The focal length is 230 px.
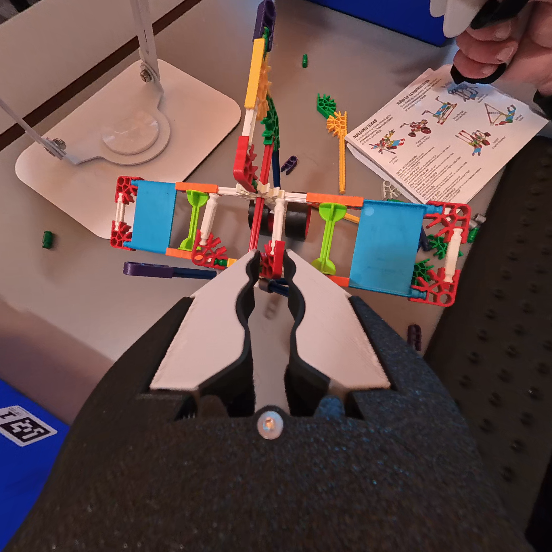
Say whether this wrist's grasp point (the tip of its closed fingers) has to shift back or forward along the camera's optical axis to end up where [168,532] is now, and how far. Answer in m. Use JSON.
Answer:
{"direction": "back", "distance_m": 0.114}

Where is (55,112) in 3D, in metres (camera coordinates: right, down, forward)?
(-0.266, -0.198, 0.280)

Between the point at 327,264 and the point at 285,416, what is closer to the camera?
the point at 285,416

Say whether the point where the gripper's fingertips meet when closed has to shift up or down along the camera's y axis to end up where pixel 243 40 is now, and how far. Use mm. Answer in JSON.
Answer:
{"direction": "up", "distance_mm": 315}

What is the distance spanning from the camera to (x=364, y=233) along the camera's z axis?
0.153 metres

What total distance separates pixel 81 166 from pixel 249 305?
0.948 feet

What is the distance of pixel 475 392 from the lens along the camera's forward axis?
188mm

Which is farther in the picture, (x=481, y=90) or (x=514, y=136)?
(x=481, y=90)

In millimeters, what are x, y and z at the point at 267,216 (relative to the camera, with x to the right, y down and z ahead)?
(-8, -53, 207)

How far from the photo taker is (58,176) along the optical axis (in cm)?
25.3

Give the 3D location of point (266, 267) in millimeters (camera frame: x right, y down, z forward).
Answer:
(-6, -5, 148)

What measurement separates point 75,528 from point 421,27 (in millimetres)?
528

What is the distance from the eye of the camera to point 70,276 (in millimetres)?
227

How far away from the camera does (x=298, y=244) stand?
0.243 metres

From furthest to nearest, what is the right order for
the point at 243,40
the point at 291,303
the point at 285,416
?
the point at 243,40 > the point at 291,303 > the point at 285,416

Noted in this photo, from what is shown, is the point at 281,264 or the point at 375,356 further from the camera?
the point at 281,264

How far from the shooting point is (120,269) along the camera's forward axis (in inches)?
9.06

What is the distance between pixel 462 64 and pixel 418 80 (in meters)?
0.053

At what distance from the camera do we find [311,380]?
0.229 feet

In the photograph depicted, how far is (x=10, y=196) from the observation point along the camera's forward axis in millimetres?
248

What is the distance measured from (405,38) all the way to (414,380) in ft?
1.577

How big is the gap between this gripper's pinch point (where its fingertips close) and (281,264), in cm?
1.1

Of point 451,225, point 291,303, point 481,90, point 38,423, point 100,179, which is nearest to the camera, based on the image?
point 291,303

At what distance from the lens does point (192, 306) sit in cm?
9.0

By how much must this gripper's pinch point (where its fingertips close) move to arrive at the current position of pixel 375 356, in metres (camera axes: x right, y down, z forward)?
(0.030, 0.040, -0.081)

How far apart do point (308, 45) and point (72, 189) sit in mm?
360

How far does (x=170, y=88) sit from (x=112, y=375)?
1.176 feet
